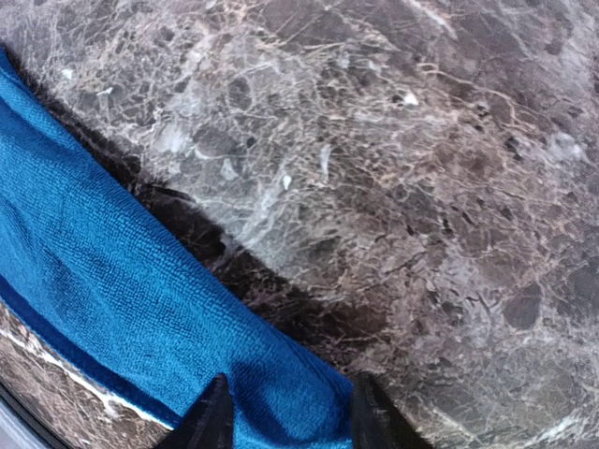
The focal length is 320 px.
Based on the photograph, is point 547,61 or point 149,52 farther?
point 149,52

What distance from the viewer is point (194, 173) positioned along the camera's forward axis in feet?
0.336

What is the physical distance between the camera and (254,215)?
0.101m

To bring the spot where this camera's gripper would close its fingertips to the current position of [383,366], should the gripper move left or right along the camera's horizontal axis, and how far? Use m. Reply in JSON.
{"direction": "right", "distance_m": 0.032}

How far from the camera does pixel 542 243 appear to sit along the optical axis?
0.269ft

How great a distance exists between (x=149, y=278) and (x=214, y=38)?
0.081 metres

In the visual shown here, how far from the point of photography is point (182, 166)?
10.3 cm

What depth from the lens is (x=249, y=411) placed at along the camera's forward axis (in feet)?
0.307

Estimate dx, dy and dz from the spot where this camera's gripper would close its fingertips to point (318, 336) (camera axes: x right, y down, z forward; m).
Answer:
(0.009, -0.014, 0.010)

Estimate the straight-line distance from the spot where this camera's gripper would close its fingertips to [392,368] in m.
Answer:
0.036

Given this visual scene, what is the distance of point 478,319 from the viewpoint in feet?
0.299

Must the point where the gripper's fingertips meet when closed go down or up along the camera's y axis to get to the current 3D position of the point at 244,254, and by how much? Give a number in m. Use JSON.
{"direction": "up", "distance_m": 0.042}

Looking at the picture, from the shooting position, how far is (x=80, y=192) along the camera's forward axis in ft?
0.300

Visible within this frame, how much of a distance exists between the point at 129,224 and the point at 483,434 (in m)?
0.158

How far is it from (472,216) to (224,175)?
7.8 cm

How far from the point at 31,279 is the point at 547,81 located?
23.4 centimetres

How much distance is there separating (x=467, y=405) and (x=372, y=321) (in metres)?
0.057

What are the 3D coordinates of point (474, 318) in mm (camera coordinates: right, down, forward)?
(61, 31, 92)

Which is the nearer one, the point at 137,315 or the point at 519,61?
the point at 519,61

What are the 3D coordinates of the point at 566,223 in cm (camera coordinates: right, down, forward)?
(9.1, -0.1, 7.9)

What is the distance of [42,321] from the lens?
0.132 metres

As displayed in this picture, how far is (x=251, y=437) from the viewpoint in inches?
3.79

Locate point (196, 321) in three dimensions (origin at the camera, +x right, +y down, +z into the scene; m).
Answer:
(-0.030, 0.030, 0.094)

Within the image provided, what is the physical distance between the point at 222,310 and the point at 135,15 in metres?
0.114
